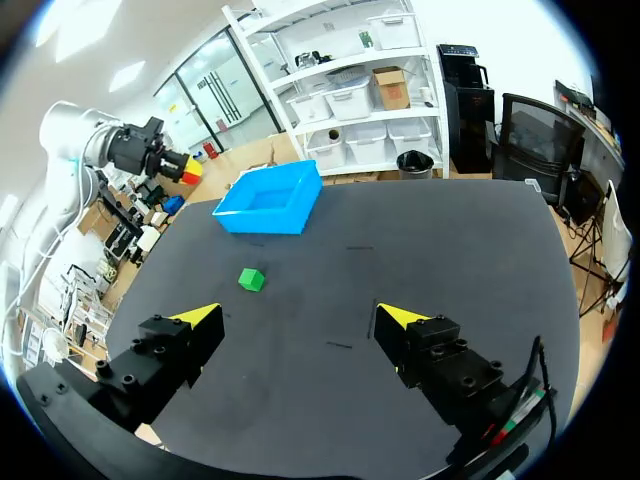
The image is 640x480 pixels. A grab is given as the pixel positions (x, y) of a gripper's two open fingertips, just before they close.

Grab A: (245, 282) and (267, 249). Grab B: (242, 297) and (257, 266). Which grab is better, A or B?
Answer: B

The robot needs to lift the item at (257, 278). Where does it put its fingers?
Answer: [[242, 300], [264, 264]]

